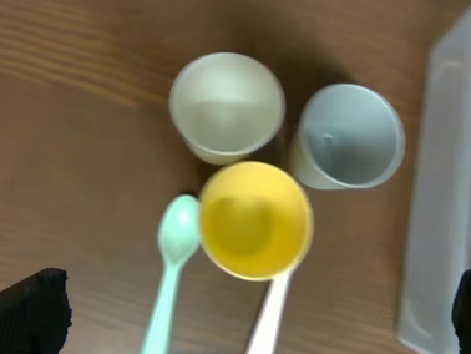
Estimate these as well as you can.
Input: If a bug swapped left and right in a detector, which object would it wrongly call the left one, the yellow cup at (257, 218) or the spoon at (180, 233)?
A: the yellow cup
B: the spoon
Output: A: the yellow cup
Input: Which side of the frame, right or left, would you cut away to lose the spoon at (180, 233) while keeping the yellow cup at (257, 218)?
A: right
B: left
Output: B: left
